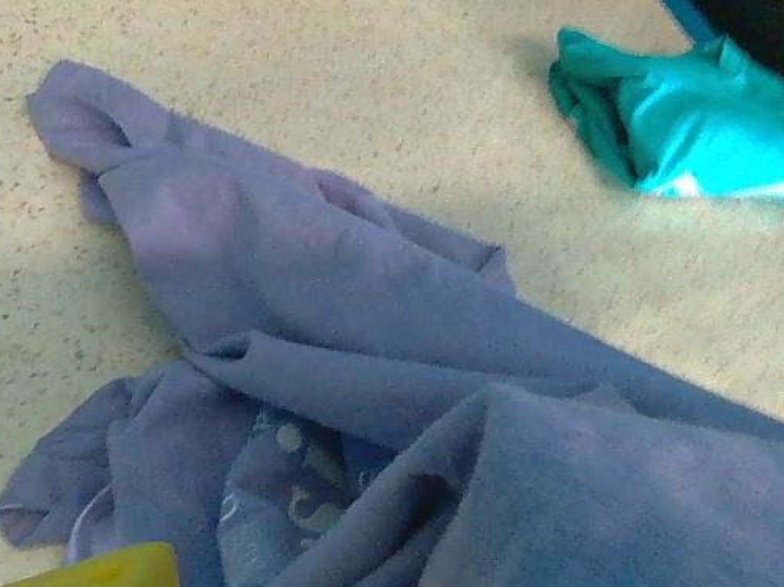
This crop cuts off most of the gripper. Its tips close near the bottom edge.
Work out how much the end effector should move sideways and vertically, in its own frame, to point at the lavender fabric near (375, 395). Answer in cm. 2.2 cm to the right, 4.7 cm down.
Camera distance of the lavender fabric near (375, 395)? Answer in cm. About 23.1 cm.
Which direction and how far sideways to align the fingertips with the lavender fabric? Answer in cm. 2.2 cm to the right.
